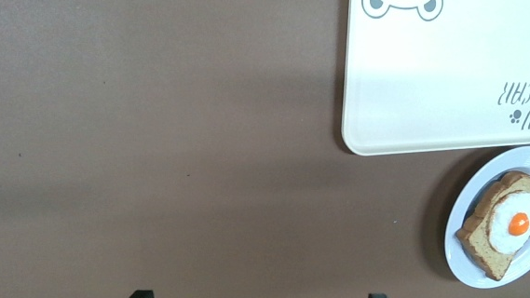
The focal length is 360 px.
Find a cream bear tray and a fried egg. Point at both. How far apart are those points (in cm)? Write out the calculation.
Cream bear tray: at (462, 59), depth ≈ 44.4 cm
Fried egg: at (511, 223), depth ≈ 48.5 cm
Gap across the image ≈ 22.6 cm
Depth gap = 48.5 - 44.4 = 4.1 cm
Total distance = sqrt(gap across the image^2 + depth gap^2) = sqrt(22.6^2 + 4.1^2) = 23.0 cm
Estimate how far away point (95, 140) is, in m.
0.355
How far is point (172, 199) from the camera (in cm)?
39.5
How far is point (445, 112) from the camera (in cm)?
46.1
